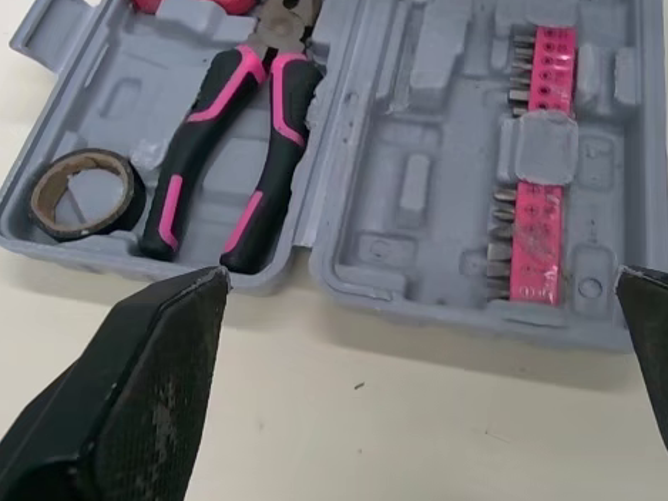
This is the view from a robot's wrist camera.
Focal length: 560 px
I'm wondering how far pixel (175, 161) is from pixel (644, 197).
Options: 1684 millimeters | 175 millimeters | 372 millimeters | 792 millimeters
175 millimeters
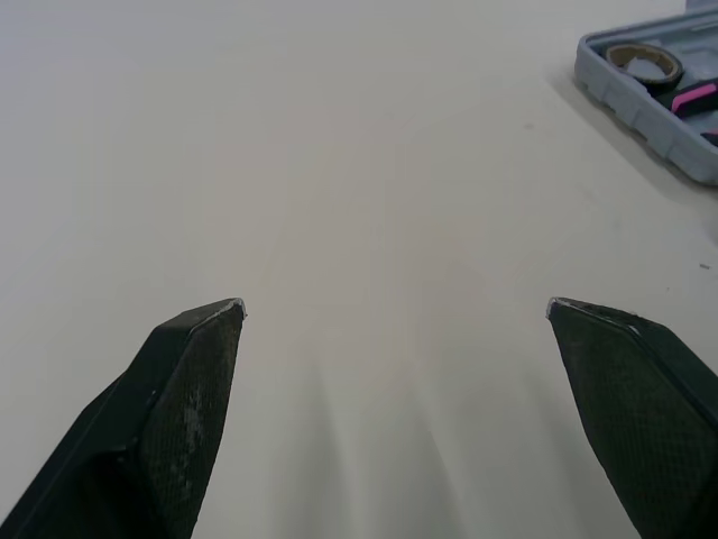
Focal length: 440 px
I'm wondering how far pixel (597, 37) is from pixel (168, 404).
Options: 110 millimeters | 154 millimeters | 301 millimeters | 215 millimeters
301 millimeters
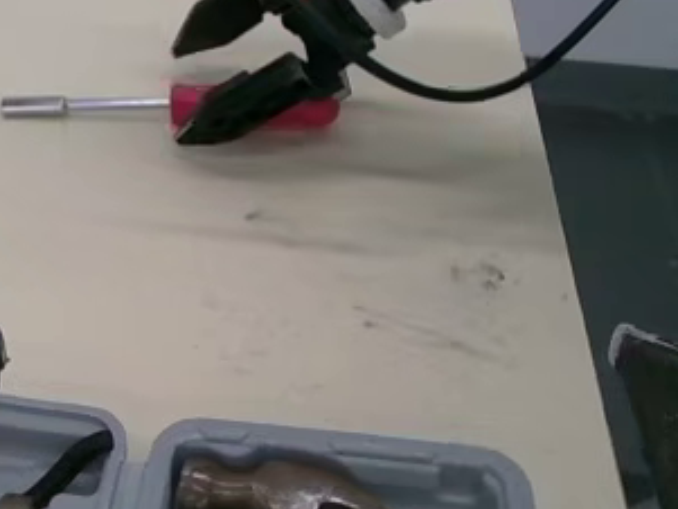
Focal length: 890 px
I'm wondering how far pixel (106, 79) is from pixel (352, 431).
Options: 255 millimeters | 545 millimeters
255 millimeters
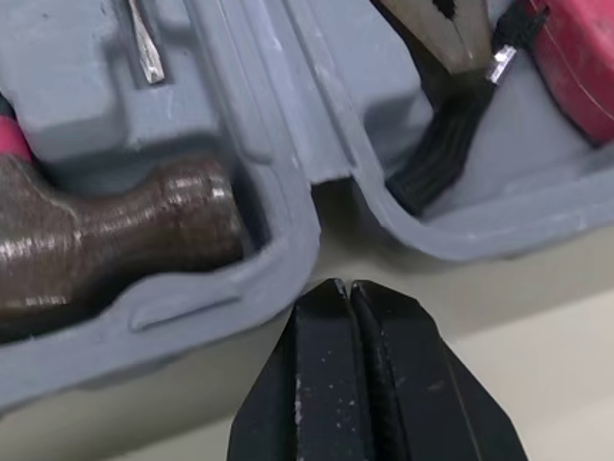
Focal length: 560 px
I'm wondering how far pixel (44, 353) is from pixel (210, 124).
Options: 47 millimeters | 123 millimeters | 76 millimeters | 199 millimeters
47 millimeters
